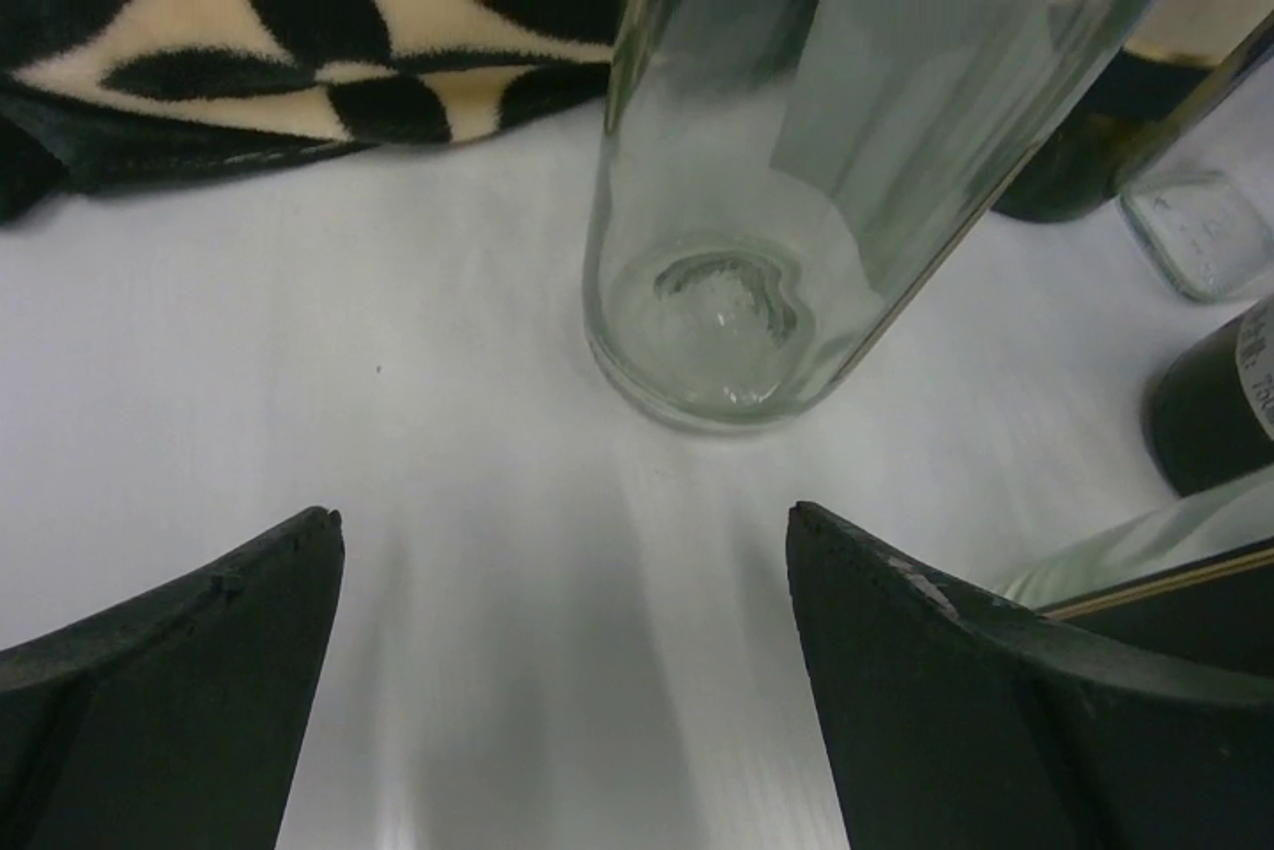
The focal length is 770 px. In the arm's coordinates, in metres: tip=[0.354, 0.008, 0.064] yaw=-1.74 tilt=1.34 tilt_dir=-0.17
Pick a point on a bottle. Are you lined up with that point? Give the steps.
Bottle: at (1198, 43)
Where the gripper would land if it went straight down: (559, 590)
Gap right in the picture ≈ 0.164 m
Gap up in the picture ≈ 0.126 m
Picture right, in the arm's axes = (cos(yaw), sin(yaw)) = (cos(-1.74), sin(-1.74)) = (-0.168, -0.986)
Picture up, in the arm's axes = (-sin(yaw), cos(yaw)) = (0.986, -0.168)
Move = gap right × picture right + gap up × picture up = 0.164 × (-0.168, -0.986) + 0.126 × (0.986, -0.168) = (0.097, -0.183) m
New position = tip + move = (0.354, 0.008) + (0.097, -0.183) = (0.451, -0.175) m
Distance to move = √(0.097² + (-0.183)²) = 0.207 m
Lined up (within 0.02 m)? 0.207 ≥ 0.02, so no
